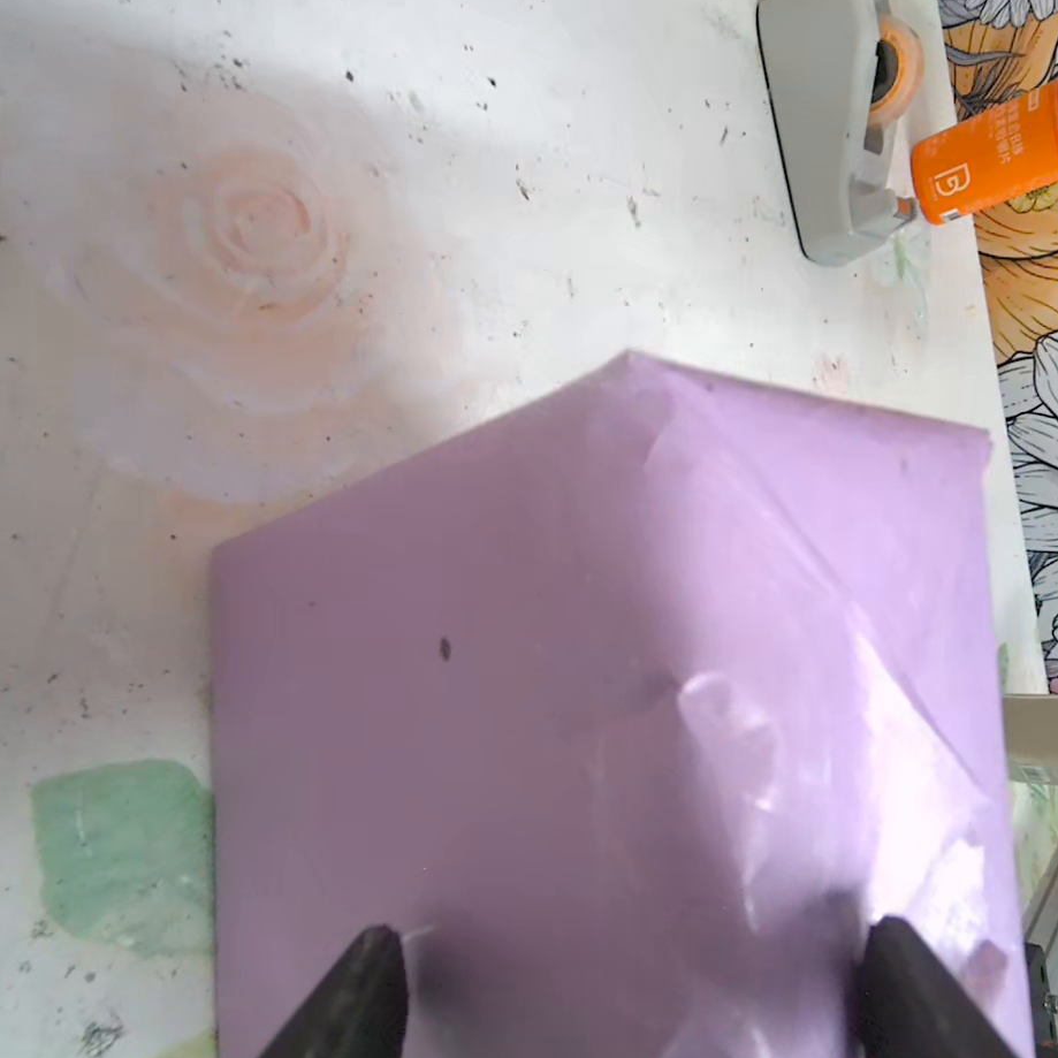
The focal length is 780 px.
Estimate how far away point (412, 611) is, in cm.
10.8
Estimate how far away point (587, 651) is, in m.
0.08
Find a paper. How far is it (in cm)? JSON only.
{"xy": [575, 642], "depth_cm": 8.3}
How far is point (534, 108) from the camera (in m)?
0.25
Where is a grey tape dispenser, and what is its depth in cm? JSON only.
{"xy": [831, 104], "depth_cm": 35.8}
